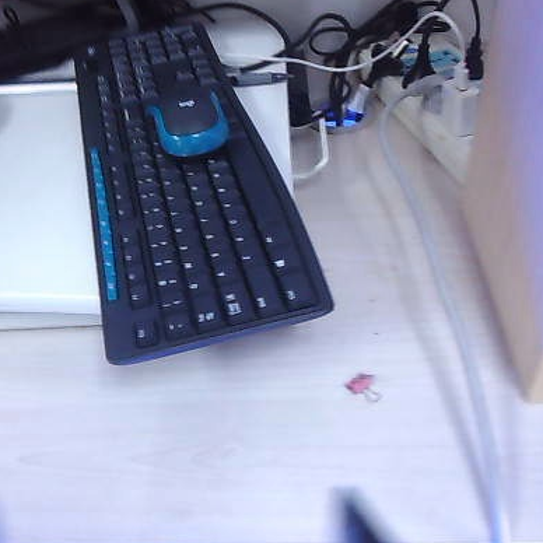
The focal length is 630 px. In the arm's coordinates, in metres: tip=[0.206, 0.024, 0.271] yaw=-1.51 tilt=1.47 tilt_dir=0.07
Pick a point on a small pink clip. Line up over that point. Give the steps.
Small pink clip: at (360, 384)
Going straight down, the gripper lands: below the image
Gap right in the image ≈ 0.060 m
Gap up in the image ≈ 0.237 m
Image right, in the arm's axes = (cos(yaw), sin(yaw)) = (cos(-1.51), sin(-1.51)) = (0.061, -0.998)
Image up, in the arm's axes = (-sin(yaw), cos(yaw)) = (0.998, 0.061)
Move = gap right × image right + gap up × image up = 0.060 × (0.061, -0.998) + 0.237 × (0.998, 0.061) = (0.240, -0.045) m
New position = tip + move = (0.206, 0.024) + (0.240, -0.045) = (0.446, -0.021) m
Length of the move = √(0.240² + (-0.045)²) = 0.244 m
Lined up before moving (within 0.02 m)? 0.244 ≥ 0.02, so no
